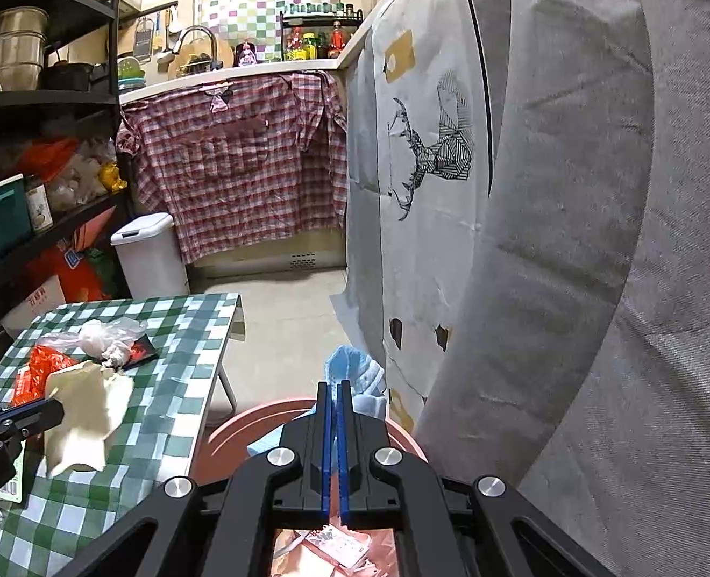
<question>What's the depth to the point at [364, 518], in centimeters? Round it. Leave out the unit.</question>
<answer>6</answer>
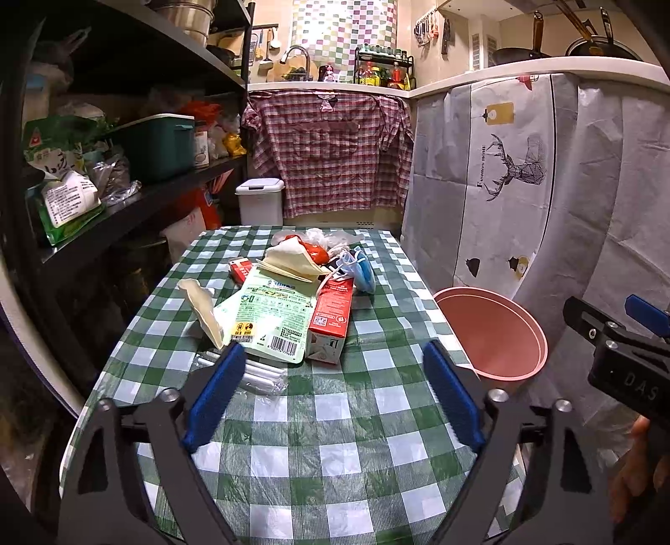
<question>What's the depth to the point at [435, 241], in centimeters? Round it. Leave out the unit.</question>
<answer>94</answer>
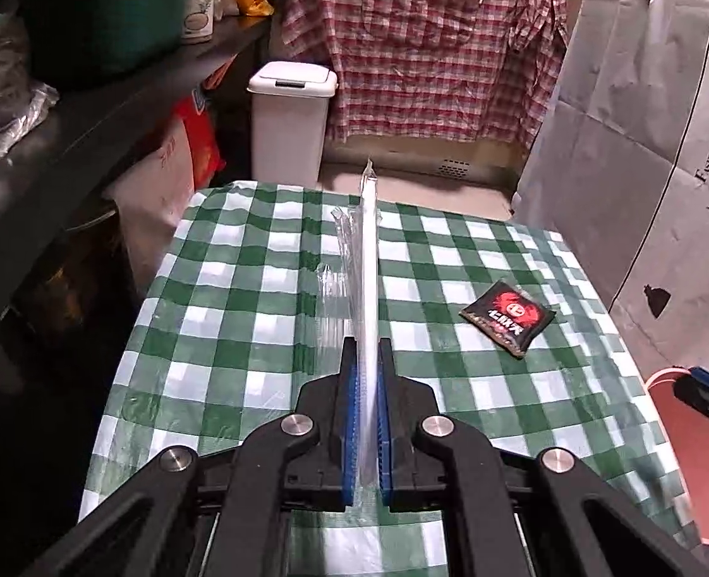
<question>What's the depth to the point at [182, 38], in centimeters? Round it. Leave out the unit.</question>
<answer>41</answer>
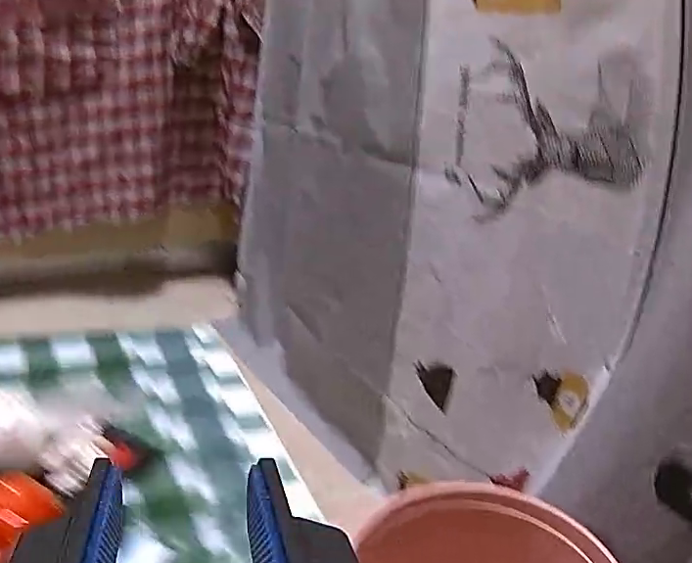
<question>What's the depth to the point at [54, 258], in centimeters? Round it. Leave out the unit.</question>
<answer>117</answer>
